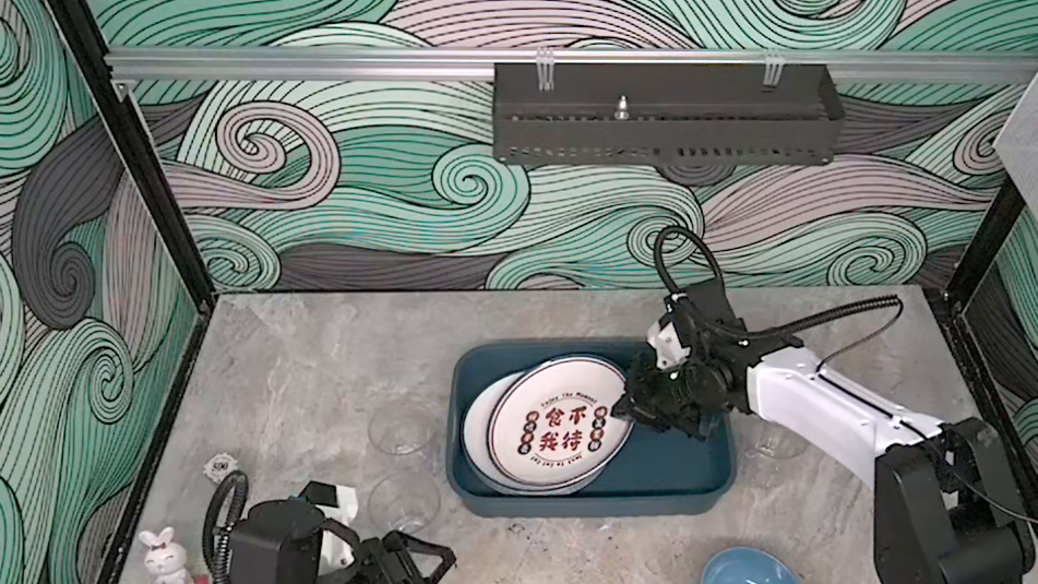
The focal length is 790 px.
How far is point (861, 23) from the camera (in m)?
0.967
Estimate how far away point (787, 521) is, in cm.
99.9
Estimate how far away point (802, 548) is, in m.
0.963
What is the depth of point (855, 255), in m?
1.253
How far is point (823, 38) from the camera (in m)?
0.980
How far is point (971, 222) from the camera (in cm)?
118.7
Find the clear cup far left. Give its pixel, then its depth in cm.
(398, 431), 106.2 cm
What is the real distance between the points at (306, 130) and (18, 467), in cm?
54.1
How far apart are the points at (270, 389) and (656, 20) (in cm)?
71.4
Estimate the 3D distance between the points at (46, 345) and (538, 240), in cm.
66.1
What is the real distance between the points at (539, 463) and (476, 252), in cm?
39.3
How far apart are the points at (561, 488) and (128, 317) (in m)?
0.634
